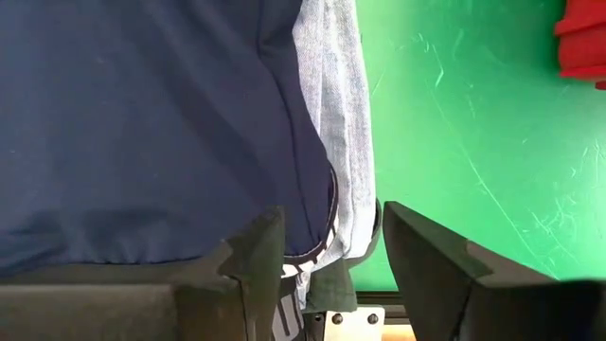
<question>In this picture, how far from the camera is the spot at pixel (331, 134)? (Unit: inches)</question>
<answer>6.4 inches</answer>
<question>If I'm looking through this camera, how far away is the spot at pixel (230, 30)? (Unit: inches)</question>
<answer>6.5 inches</answer>
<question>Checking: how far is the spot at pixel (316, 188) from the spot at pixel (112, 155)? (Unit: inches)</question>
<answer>4.6 inches</answer>
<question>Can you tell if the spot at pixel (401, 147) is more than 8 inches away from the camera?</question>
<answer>yes</answer>
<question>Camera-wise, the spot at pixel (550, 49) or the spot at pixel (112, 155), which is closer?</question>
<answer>the spot at pixel (112, 155)</answer>
